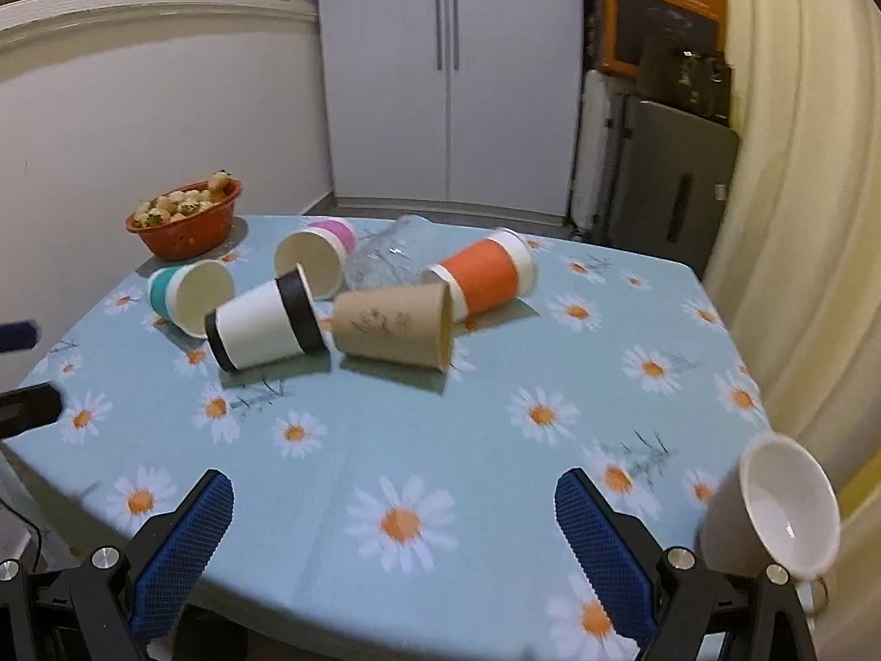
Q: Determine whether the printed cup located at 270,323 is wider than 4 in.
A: No
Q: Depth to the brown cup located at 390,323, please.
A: 11.7 in, roughly.
